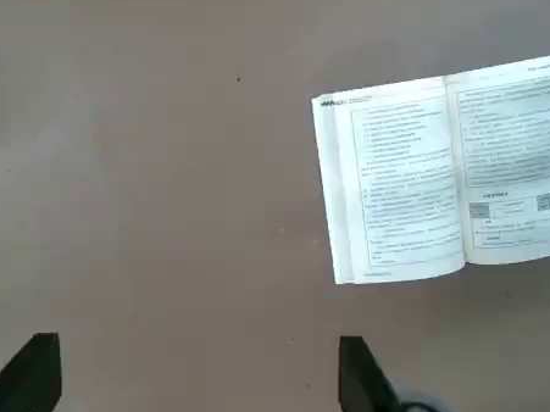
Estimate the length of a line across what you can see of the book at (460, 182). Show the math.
True span ≈ 23.6 cm
Edges: (442, 77), (474, 262)
Apparent span = √((474 - 442)² + (262 - 77)²) = 188 px
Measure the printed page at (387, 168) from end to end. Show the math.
True span ≈ 23.7 cm
Edges: (377, 86), (402, 280)
Apparent span = √((402 - 377)² + (280 - 86)²) = 196 px
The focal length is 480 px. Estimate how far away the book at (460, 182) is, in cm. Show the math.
Distance = focal length · true span / apparent span = 480 · 23.6 / 188 = 60.3 cm
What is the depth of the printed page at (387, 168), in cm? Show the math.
Distance = focal length · true span / apparent span = 480 · 23.7 / 196 = 58.0 cm
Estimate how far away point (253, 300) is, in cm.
60.7
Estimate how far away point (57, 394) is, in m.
0.14
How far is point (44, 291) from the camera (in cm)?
59.5
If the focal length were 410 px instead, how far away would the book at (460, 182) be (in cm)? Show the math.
Distance = focal length · true span / apparent span = 410 · 23.6 / 188 = 51.5 cm
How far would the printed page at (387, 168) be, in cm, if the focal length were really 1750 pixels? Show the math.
Distance = focal length · true span / apparent span = 1750 · 23.7 / 196 = 211.6 cm
